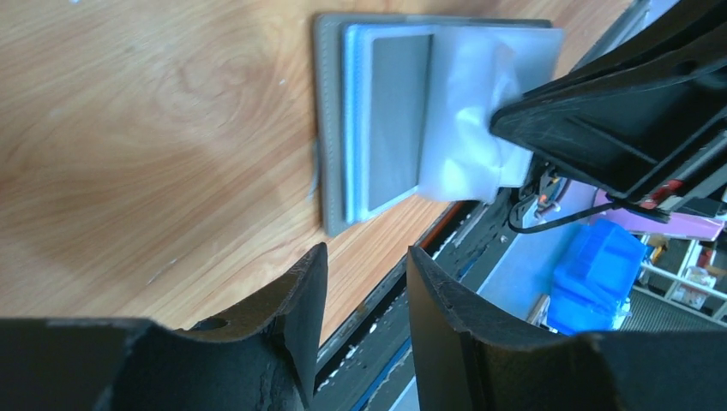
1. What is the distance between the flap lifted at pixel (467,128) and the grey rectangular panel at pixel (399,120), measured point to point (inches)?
Best guess: 1.4 in.
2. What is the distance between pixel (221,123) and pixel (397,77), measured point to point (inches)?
Best guess: 3.4 in.
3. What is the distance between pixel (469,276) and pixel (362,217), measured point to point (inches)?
Best guess: 8.3 in.
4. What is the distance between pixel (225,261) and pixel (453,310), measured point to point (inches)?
Best guess: 4.4 in.
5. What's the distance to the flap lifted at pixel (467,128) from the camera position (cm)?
Estimated at 19.5 cm.
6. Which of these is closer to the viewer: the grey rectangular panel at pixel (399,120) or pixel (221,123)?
Pixel (221,123) is nearer the lens.
